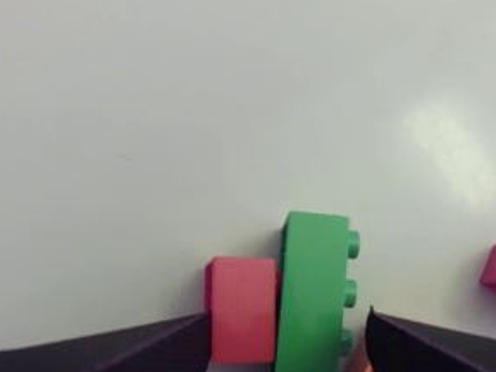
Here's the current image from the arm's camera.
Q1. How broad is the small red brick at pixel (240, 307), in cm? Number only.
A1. 2.2

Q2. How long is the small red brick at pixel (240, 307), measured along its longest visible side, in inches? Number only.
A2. 1.4

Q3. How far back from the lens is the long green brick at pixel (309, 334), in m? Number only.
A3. 0.125

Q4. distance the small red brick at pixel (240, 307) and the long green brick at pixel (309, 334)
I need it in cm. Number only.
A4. 2.5

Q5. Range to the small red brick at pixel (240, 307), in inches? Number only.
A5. 4.8

